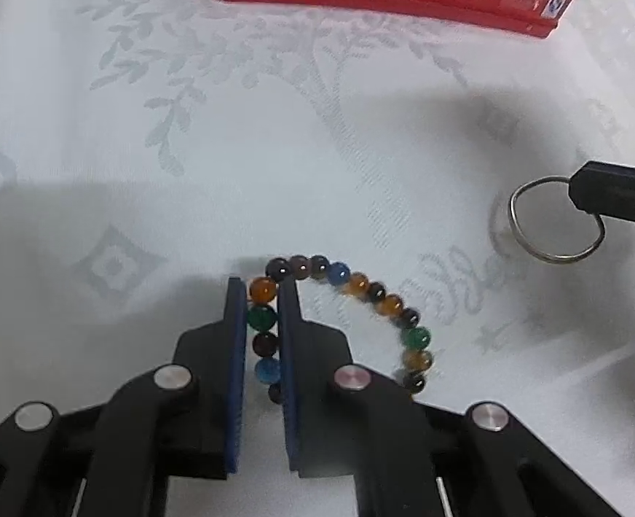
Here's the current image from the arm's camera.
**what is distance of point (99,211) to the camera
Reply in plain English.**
From the look of it, point (99,211) is 0.144 meters from the camera.

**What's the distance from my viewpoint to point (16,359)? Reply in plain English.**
In camera coordinates, point (16,359) has a depth of 0.119 meters.

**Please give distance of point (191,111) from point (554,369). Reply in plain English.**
The estimated distance from point (554,369) to point (191,111) is 0.184 meters.

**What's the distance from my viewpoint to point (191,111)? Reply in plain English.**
The depth of point (191,111) is 0.169 meters.

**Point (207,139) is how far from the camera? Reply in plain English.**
Looking through the camera, point (207,139) is about 0.166 meters away.

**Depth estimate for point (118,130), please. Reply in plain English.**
The camera sees point (118,130) at a depth of 0.157 meters.

